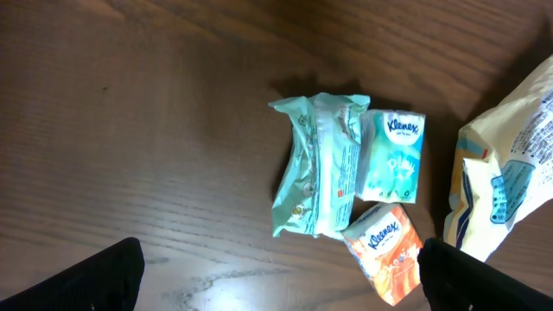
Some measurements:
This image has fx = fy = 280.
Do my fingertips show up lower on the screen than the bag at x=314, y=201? yes
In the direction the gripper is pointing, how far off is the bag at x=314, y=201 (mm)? 104
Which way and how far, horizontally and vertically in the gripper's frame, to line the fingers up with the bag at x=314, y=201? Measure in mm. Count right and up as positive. (26, -52)
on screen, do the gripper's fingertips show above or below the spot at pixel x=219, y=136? below
